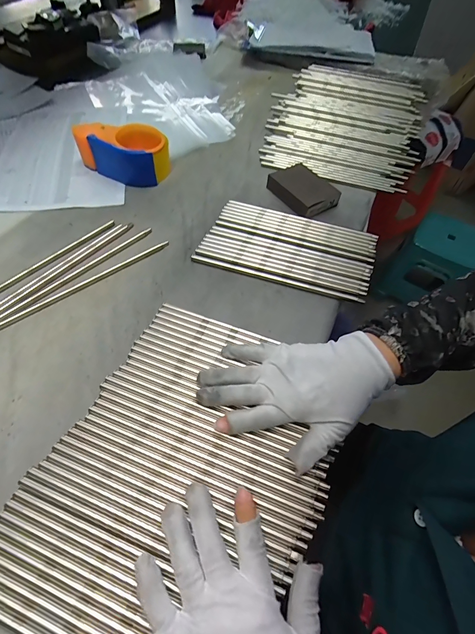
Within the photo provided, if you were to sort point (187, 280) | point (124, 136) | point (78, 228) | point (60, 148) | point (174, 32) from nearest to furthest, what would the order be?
point (187, 280)
point (78, 228)
point (124, 136)
point (60, 148)
point (174, 32)

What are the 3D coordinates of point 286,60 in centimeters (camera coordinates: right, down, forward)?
(12.3, -64.2, 77.9)

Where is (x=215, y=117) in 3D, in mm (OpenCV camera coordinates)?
(-46, -405, 630)

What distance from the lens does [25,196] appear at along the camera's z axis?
1.550ft

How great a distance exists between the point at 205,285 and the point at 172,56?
71.4cm

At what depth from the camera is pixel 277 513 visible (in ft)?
0.84

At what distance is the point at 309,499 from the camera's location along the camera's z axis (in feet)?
0.85

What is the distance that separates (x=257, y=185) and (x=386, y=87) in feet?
1.30

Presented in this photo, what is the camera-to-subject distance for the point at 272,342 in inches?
13.37

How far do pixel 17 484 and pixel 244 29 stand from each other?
1.07 metres

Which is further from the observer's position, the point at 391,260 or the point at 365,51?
the point at 391,260

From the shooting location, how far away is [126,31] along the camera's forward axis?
2.728ft

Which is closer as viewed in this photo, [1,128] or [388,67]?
[1,128]

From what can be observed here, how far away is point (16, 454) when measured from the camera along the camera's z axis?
0.899 ft

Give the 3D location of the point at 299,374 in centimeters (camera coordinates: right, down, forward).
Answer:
(5.7, 5.3, 28.4)

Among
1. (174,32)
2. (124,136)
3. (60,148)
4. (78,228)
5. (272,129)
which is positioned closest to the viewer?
(78,228)

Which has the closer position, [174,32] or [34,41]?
[34,41]

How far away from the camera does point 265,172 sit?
0.54 m

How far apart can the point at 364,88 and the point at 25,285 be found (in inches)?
28.32

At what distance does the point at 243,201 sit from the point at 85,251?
24.1 centimetres

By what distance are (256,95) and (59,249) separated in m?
0.58

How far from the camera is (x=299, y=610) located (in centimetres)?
21.3

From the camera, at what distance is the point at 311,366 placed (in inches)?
11.40
